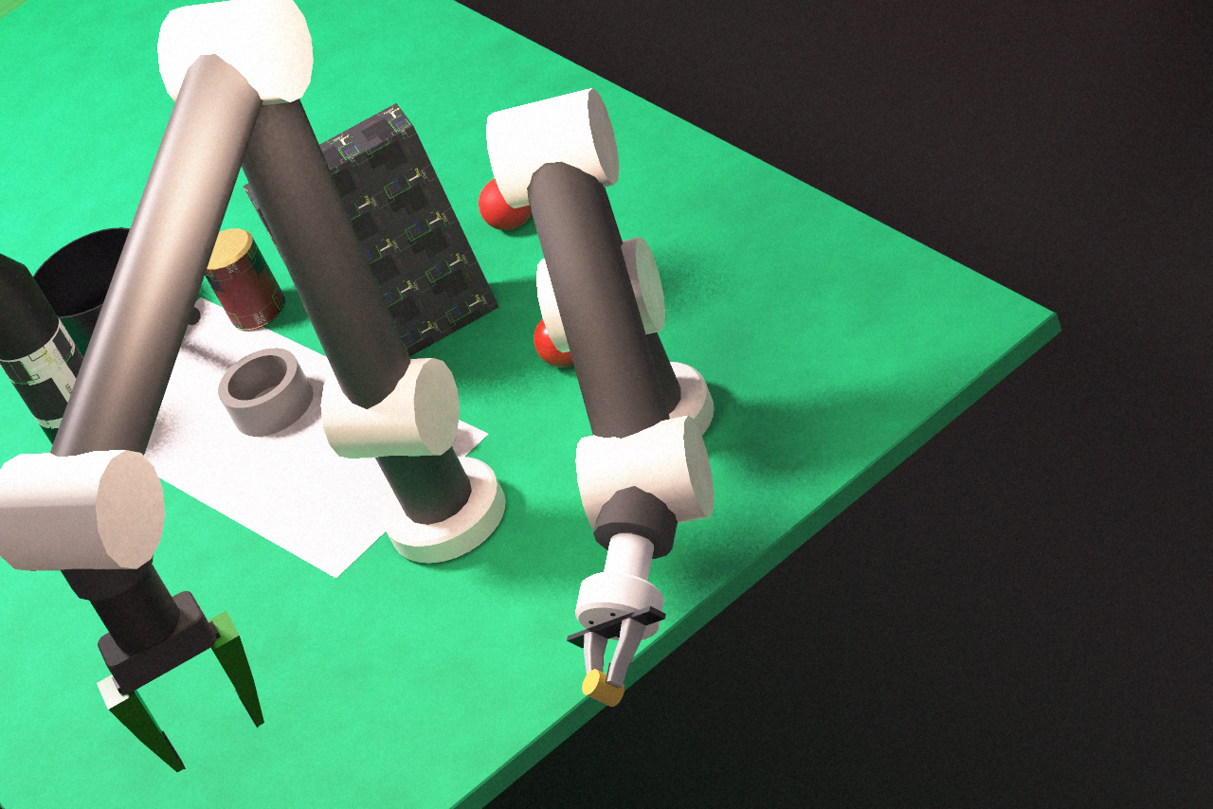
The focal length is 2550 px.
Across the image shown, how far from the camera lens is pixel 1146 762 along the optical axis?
10.287 ft

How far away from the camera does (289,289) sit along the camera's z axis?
10.551 ft

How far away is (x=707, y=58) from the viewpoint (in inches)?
179.68

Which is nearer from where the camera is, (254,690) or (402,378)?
(254,690)

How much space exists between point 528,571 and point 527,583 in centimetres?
1.7

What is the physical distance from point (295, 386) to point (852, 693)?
881mm

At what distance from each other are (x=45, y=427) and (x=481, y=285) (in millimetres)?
565

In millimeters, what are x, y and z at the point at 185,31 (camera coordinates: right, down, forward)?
(-398, -352, 2410)

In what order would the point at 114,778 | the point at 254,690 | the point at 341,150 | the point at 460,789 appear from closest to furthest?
the point at 254,690, the point at 460,789, the point at 114,778, the point at 341,150

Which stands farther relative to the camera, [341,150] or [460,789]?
[341,150]

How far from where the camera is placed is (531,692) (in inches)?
101.01

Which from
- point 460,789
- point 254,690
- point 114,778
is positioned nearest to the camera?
point 254,690

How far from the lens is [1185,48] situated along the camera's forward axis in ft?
13.563

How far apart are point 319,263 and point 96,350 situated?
1.162ft

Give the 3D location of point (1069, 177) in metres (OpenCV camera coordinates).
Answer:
(0.724, -0.355, 3.994)

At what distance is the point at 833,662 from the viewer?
11.224 feet

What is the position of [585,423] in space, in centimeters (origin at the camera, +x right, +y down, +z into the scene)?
(-2.4, 2.2, 284.0)

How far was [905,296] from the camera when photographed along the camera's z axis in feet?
9.247

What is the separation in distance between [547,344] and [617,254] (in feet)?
1.177

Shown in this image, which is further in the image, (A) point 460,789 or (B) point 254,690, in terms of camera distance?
(A) point 460,789

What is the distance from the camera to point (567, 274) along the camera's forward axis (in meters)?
2.531

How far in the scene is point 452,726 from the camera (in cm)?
256.8

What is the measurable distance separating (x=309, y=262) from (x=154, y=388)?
342 millimetres
